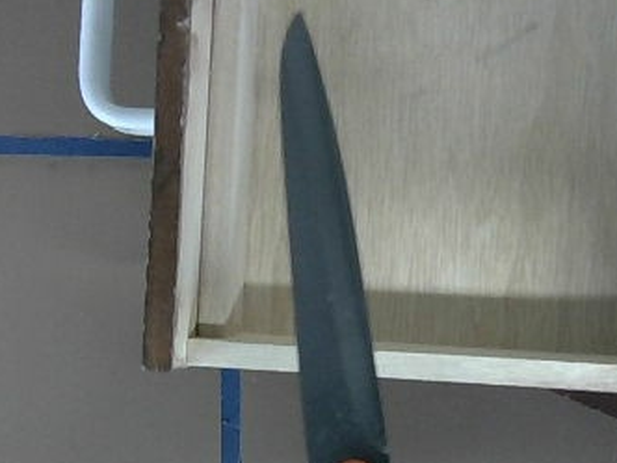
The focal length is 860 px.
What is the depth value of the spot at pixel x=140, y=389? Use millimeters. approx. 442 millimetres
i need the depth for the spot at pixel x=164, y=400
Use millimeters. approx. 442 millimetres
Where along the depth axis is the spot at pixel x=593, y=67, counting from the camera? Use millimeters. approx. 326 millimetres
